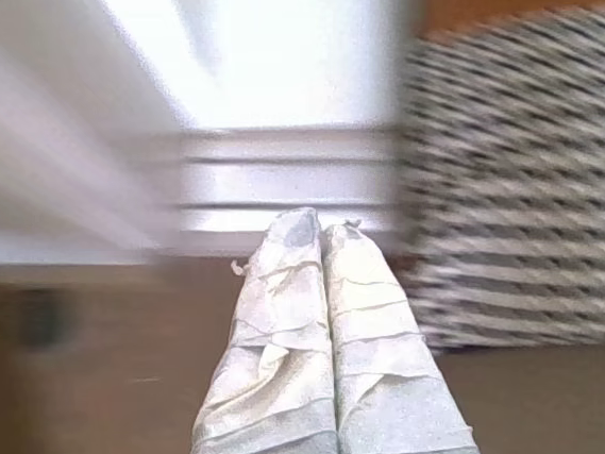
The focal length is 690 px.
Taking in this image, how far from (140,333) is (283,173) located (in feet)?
0.666

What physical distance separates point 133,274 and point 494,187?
339 millimetres

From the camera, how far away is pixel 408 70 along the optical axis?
61.5cm

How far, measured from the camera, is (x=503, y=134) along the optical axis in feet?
1.648

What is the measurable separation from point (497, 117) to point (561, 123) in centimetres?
4.3

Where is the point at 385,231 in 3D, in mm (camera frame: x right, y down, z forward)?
(72, 4, 625)

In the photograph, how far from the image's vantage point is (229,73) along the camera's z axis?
0.617m

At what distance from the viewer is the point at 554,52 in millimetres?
502

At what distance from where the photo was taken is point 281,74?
61.7cm

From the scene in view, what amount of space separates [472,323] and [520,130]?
14.0 centimetres

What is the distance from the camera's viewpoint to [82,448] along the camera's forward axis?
24.87 inches

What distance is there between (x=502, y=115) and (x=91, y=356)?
0.419 m

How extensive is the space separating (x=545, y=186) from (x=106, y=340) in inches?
16.05

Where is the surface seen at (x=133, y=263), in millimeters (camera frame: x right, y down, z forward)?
(-162, 34, 650)

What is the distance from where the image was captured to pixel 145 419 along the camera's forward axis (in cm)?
63.6

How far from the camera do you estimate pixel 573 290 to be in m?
0.496

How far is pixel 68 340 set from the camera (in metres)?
0.644

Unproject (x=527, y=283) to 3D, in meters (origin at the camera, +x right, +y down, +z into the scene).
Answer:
(0.157, 0.040, 0.497)
